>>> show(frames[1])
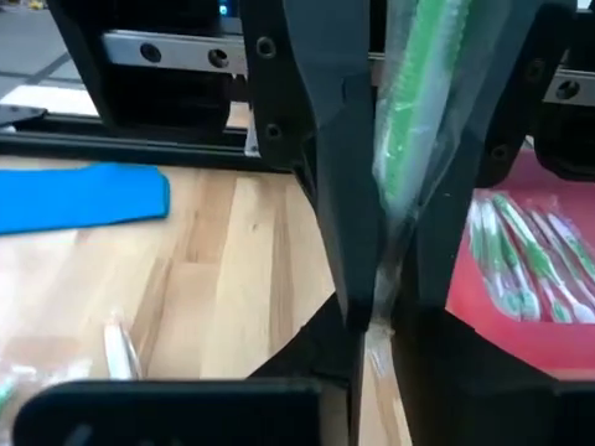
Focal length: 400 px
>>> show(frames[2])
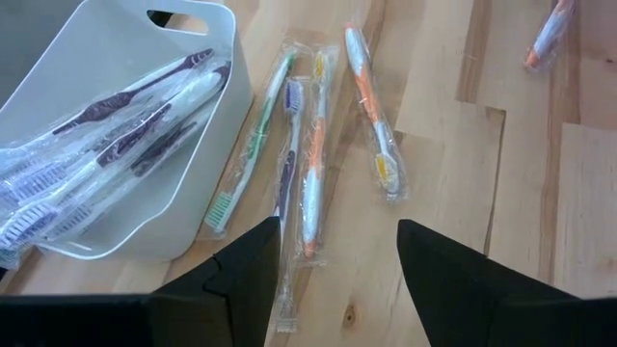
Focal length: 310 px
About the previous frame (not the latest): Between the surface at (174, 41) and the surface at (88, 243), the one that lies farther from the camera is the surface at (88, 243).
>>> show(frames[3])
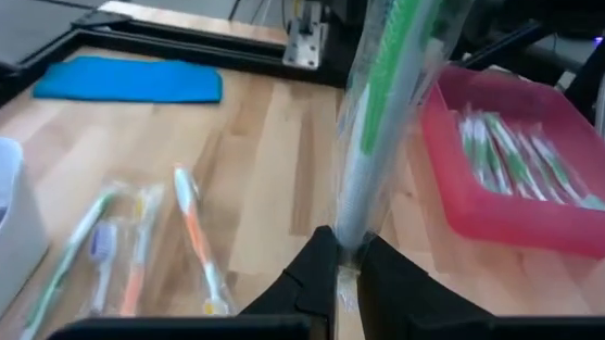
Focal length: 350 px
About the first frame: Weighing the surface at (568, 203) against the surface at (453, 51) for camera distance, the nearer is the surface at (453, 51).
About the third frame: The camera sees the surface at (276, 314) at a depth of 5.9 cm.
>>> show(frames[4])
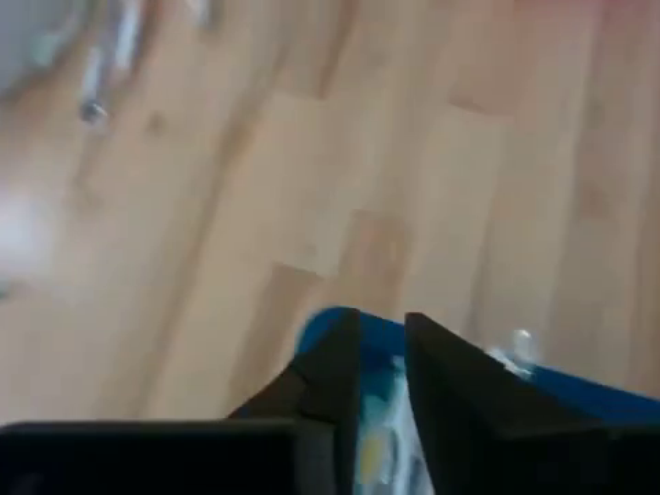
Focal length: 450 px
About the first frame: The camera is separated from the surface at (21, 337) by 29.4 cm.
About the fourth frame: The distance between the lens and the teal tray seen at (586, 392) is 19.1 cm.
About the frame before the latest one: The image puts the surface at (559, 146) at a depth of 43.9 cm.
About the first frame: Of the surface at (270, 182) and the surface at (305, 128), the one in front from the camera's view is the surface at (305, 128).
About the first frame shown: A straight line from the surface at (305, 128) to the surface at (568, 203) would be 44.4 cm long.
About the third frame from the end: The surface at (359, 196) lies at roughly 24.9 cm from the camera.
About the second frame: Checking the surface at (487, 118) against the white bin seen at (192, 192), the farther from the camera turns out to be the surface at (487, 118).
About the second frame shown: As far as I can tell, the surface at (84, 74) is 25.8 cm from the camera.
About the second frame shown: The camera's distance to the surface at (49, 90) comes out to 23.5 cm.
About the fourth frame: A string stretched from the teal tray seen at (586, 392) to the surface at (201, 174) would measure 27.5 cm.
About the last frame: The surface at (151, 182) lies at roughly 33.3 cm from the camera.
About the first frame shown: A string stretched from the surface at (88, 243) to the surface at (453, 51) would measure 36.7 cm.
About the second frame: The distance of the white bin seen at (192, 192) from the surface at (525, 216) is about 24.6 cm.
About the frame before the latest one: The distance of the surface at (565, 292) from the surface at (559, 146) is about 22.2 cm.
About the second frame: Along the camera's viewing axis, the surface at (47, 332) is 3.6 cm out.
